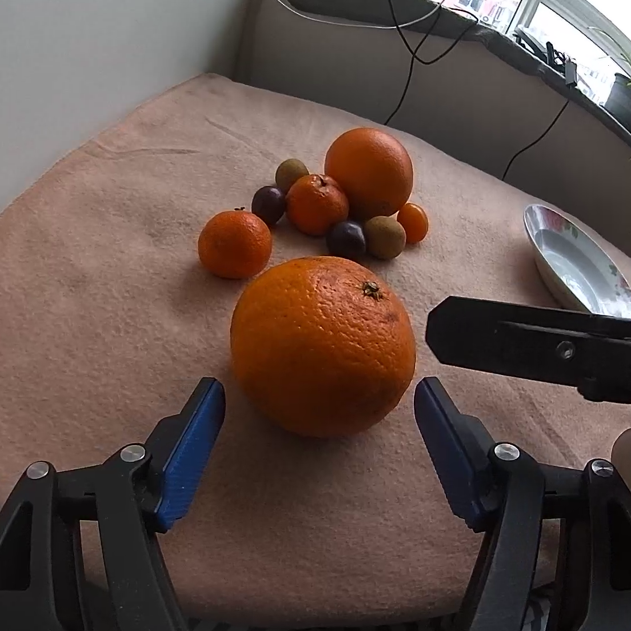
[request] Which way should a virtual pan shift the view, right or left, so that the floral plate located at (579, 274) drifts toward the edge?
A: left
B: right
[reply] A
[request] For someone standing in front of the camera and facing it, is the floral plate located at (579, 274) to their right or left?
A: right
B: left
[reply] B
